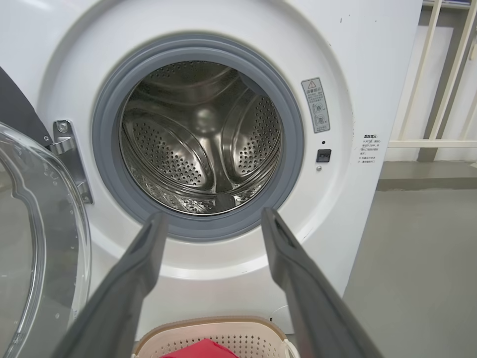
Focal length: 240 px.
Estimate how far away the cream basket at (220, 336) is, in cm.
43.3
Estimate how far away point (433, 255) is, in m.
0.793
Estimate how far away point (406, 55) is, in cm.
31.0
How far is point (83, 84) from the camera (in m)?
0.321
